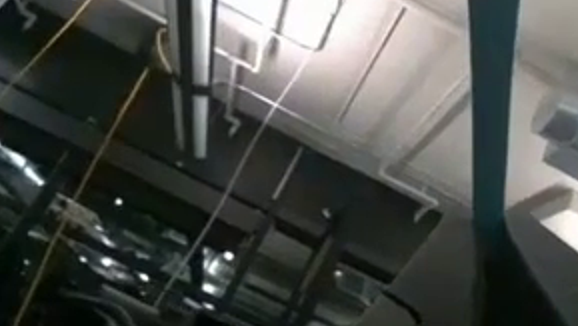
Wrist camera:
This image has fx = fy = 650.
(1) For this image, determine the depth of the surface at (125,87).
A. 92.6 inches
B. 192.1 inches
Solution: B
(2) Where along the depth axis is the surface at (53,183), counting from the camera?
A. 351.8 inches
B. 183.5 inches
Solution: B
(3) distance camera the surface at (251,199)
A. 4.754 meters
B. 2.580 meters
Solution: A
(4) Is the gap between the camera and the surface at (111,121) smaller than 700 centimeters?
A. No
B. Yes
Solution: B
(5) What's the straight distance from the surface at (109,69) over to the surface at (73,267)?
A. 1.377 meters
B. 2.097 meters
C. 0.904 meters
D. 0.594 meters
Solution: A
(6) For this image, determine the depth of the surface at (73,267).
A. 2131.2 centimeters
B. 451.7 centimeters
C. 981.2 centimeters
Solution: B
